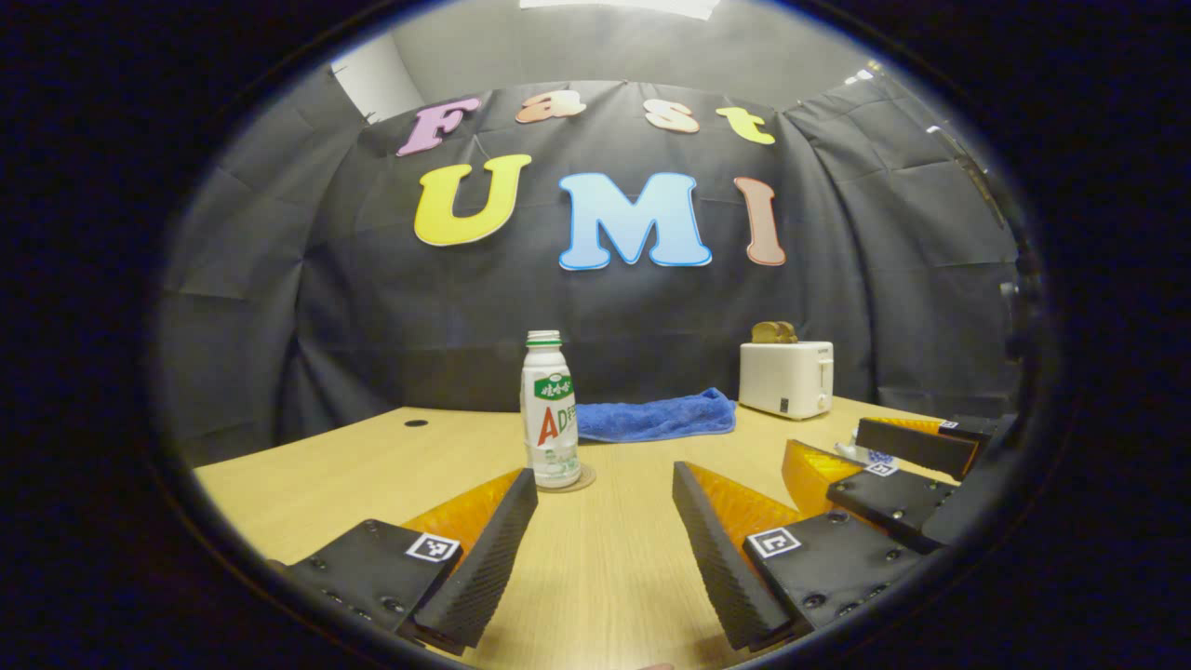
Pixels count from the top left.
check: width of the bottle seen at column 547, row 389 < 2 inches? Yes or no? No
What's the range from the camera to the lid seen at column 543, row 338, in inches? 13.1 inches
